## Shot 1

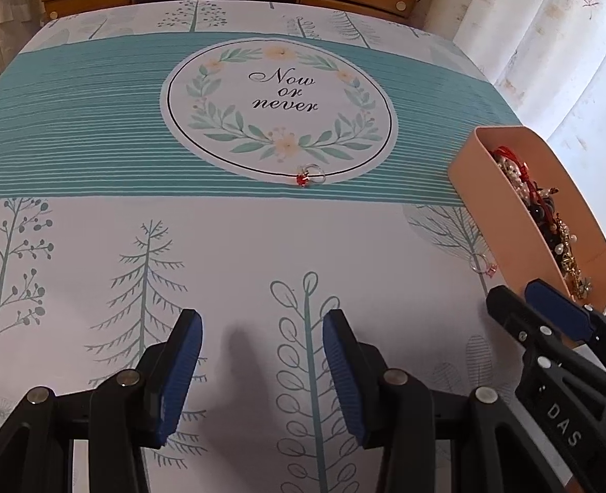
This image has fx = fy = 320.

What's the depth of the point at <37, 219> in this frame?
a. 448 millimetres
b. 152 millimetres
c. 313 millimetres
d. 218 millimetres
b
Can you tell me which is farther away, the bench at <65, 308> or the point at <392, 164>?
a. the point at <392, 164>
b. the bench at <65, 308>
a
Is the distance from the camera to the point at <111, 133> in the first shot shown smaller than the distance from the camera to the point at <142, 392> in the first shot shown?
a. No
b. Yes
a
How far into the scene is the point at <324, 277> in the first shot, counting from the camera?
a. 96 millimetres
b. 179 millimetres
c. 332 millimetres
b
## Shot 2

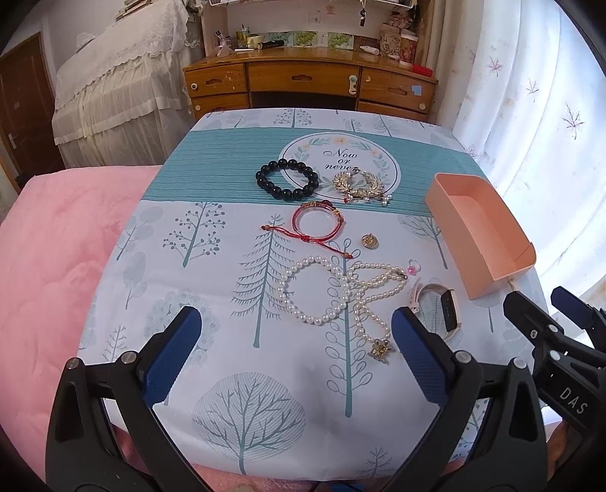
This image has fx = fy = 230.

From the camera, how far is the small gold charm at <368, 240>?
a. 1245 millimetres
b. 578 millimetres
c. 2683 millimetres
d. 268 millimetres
d
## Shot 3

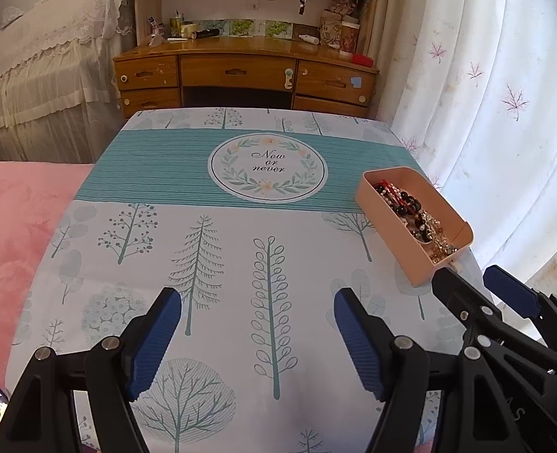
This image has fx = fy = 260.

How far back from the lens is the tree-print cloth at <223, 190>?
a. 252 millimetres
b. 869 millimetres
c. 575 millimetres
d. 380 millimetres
d
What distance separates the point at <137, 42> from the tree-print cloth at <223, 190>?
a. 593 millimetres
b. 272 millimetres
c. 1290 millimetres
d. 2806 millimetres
c
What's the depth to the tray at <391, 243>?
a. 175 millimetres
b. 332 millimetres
b
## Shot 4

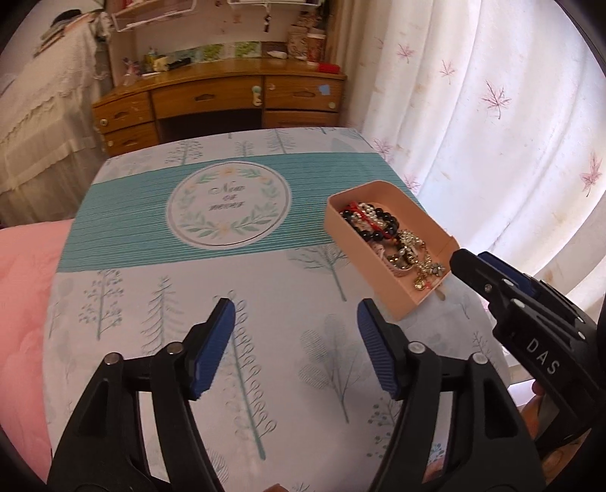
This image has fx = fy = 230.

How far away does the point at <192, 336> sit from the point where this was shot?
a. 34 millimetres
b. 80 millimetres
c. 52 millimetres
b
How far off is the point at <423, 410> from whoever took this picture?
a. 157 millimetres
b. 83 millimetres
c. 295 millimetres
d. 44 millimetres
d
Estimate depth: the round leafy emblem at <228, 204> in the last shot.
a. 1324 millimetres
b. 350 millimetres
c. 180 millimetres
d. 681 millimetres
b
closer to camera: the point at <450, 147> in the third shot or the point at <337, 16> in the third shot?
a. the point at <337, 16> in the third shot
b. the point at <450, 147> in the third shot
b
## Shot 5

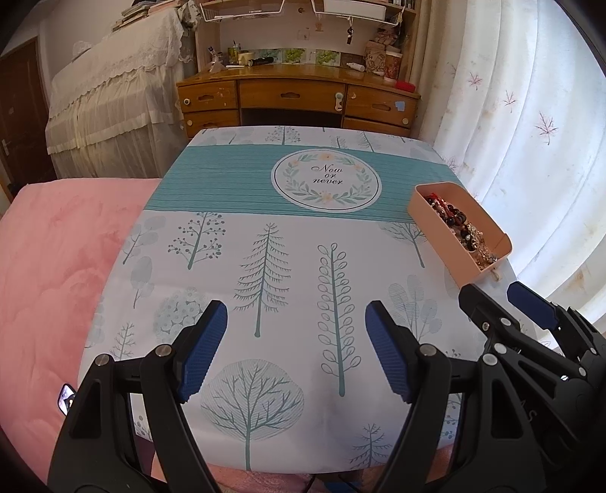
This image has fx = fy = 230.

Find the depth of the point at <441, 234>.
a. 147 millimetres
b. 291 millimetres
b
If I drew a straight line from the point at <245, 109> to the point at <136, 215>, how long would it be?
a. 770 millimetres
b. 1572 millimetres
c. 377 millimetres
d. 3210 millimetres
a
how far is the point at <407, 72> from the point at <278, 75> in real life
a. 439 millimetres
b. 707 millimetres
b
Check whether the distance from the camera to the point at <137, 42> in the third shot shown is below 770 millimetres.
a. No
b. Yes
a
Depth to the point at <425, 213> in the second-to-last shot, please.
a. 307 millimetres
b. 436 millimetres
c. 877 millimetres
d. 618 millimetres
a
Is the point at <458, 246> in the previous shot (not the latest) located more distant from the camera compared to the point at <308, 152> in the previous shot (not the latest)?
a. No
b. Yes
a
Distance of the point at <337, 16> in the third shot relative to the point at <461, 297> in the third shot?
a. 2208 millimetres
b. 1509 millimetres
b
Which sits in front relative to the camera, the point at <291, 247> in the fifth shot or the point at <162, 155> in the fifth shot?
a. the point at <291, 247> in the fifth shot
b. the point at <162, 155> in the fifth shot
a
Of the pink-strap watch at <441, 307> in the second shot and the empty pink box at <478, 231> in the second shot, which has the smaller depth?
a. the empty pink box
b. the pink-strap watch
b
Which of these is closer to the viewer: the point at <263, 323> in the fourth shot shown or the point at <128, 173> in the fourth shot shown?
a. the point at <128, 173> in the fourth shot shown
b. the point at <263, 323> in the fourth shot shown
b
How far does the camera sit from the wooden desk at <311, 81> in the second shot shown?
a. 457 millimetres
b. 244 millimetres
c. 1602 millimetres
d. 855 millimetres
d
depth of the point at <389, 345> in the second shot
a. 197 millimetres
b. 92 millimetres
a
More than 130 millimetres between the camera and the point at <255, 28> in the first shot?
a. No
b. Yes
b
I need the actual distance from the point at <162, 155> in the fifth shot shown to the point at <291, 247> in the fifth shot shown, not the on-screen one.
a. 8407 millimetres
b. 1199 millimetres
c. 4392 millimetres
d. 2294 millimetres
b
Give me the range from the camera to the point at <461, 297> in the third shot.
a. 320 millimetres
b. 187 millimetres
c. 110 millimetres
c
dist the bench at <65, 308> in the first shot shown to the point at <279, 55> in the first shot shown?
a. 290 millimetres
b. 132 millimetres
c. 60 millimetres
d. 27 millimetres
a
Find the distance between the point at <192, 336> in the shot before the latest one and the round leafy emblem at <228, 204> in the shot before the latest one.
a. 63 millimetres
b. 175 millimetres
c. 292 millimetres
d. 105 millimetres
c
